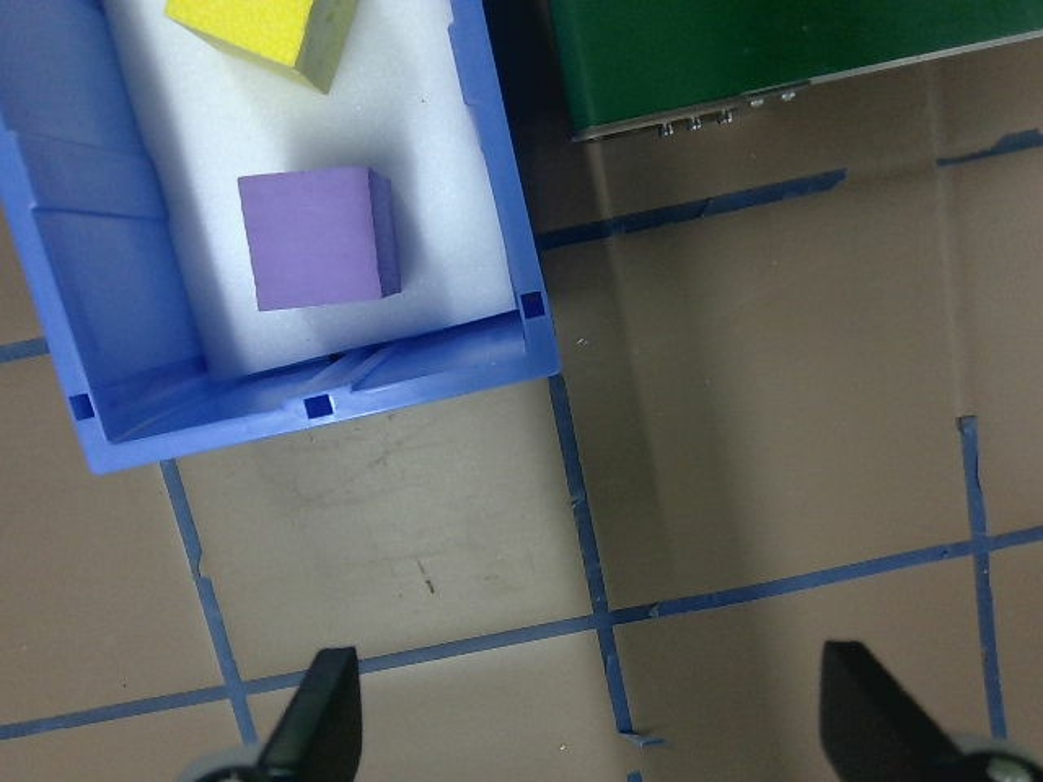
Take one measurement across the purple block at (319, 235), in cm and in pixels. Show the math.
Real span ≈ 5.8 cm
Edge pixels: (312, 171), (327, 303)
Apparent span = √((327 − 312)² + (303 − 171)²) = 133 px
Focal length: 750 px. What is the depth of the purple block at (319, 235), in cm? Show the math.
Distance = focal length × real span ÷ apparent span = 750 × 5.8 ÷ 133 = 32.7 cm
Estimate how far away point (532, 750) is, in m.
0.490
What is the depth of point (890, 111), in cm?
41.5
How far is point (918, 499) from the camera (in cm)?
45.7
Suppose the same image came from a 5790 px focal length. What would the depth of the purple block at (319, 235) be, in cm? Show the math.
Distance = focal length × real span ÷ apparent span = 5790 × 5.8 ÷ 133 = 252.5 cm
